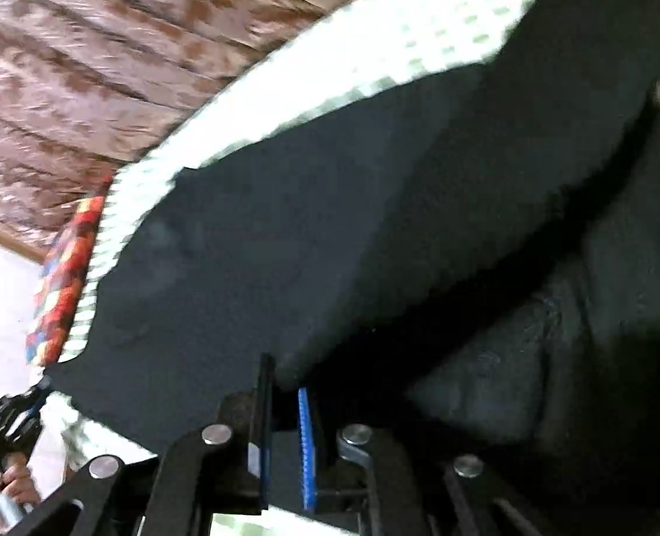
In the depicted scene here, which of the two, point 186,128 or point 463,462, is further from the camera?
point 186,128

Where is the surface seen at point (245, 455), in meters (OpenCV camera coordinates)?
(-0.018, 0.043, 0.073)

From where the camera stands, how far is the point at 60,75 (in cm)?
38.7

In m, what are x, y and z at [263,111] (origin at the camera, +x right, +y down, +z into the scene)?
(-0.067, -0.169, 0.356)

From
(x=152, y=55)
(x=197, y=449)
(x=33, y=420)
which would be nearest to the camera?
(x=197, y=449)

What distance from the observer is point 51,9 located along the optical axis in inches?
10.98

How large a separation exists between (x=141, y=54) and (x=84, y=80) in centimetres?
12.4

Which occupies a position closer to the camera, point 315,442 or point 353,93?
point 315,442

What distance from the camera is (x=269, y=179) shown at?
0.25 metres

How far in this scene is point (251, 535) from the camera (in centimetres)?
14.9

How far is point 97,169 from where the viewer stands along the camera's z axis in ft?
2.26

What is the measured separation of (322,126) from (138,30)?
0.34 meters

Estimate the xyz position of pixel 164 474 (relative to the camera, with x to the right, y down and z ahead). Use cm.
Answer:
(-3.3, 4.3, 6.0)

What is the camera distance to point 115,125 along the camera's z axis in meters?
0.52

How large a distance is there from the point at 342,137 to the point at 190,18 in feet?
1.06

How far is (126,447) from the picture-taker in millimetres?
266

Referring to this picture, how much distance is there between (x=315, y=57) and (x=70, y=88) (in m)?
0.41

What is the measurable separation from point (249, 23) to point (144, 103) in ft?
0.76

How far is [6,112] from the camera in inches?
16.40

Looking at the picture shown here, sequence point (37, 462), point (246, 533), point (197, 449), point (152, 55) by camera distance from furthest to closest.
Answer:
point (37, 462)
point (152, 55)
point (246, 533)
point (197, 449)

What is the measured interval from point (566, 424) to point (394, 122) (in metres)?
0.18

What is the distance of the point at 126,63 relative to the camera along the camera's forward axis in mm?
401

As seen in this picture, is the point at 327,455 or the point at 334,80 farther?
the point at 334,80
